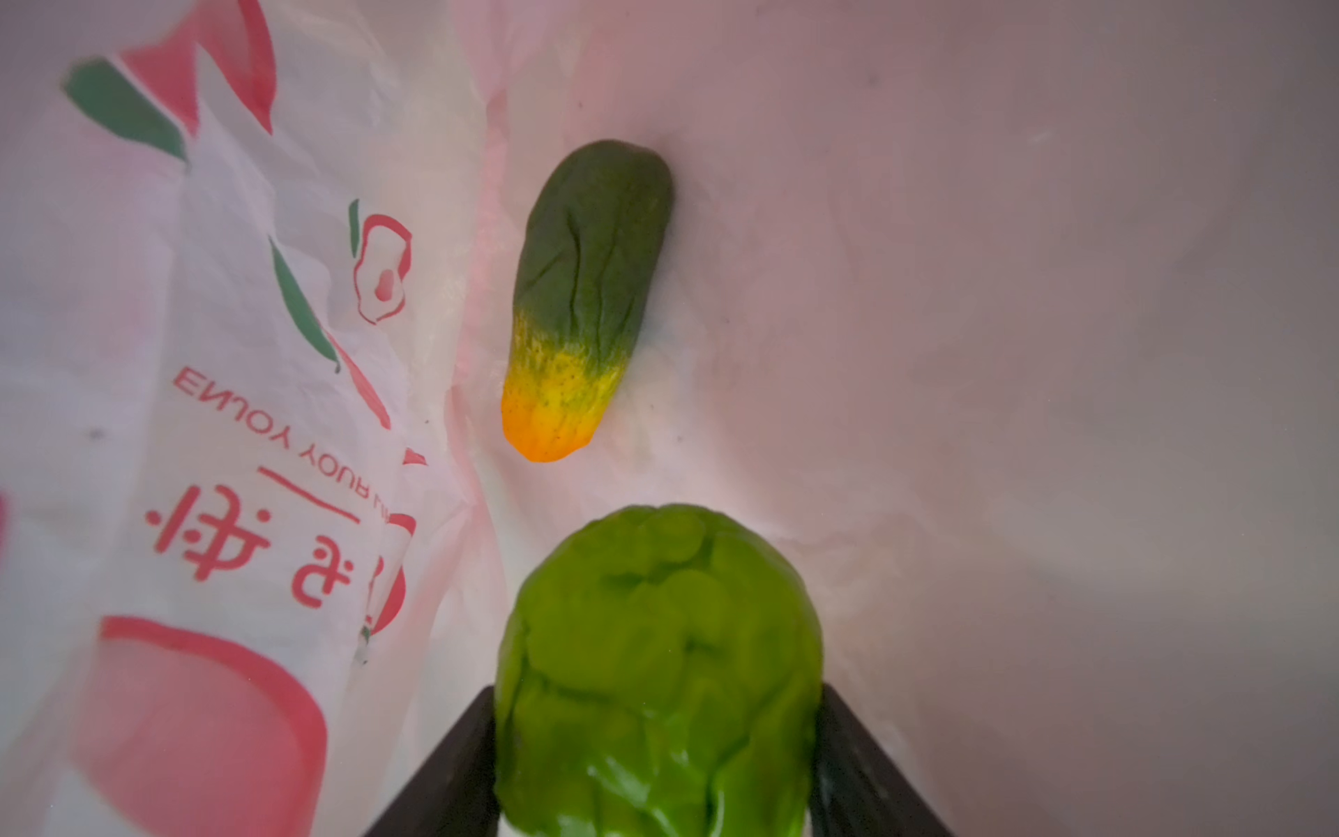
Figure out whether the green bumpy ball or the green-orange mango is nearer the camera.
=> The green bumpy ball
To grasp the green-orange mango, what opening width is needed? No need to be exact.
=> 5 cm
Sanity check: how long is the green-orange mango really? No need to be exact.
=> 12 cm
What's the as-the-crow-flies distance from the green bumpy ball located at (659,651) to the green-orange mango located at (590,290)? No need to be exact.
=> 12 cm
